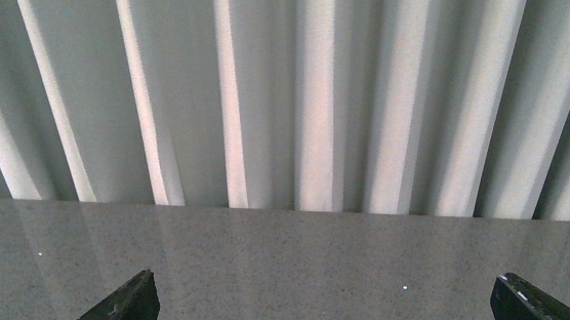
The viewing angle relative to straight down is 66°.
